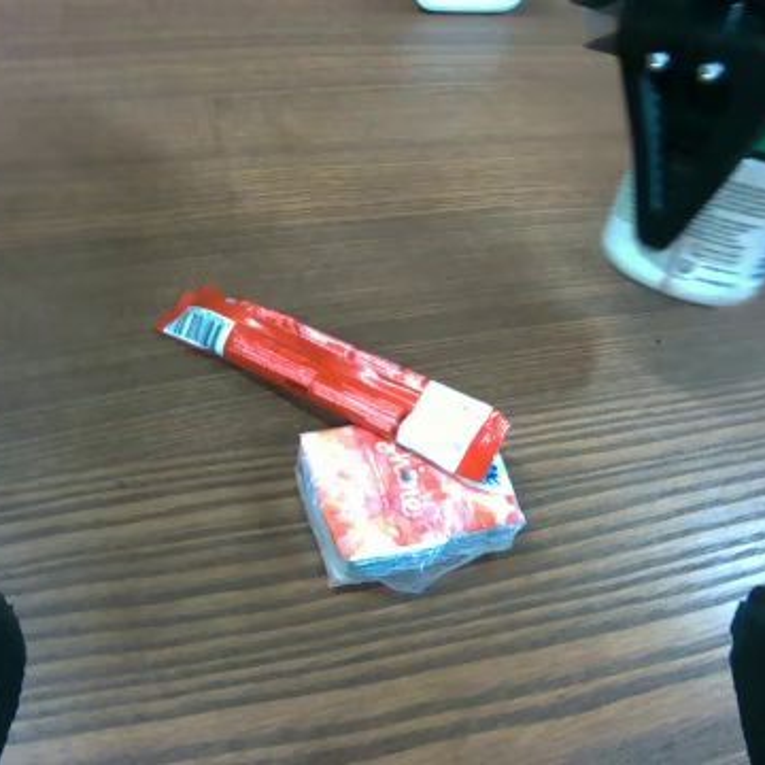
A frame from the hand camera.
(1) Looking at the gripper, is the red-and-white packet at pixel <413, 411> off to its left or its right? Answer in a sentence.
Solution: For alignment with the red-and-white packet at pixel <413, 411>, the direction of travel is right.
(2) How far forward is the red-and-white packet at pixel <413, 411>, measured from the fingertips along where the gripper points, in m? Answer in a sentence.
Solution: The approach-axis offset between the TCP and the red-and-white packet at pixel <413, 411> is 0.151 m.
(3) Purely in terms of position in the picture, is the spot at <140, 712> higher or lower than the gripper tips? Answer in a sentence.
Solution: In the picture, the spot at <140, 712> appears lower than the gripper tips.
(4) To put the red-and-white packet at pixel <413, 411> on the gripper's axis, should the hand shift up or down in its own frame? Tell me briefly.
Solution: Shift down.
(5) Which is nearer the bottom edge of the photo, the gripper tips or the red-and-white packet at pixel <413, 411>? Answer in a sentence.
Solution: The gripper tips are nearer the bottom of the photo than the red-and-white packet at pixel <413, 411>.
